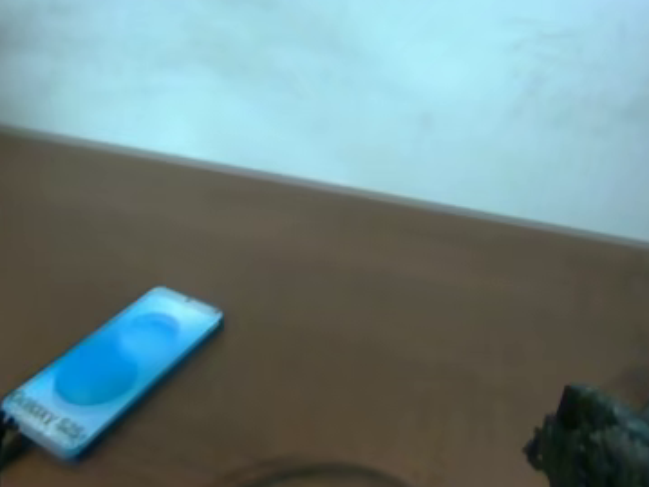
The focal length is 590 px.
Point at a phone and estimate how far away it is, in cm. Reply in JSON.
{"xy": [78, 395], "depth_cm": 38.5}
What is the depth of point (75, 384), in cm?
39.3
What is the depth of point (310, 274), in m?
0.530
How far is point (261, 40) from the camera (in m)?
0.650
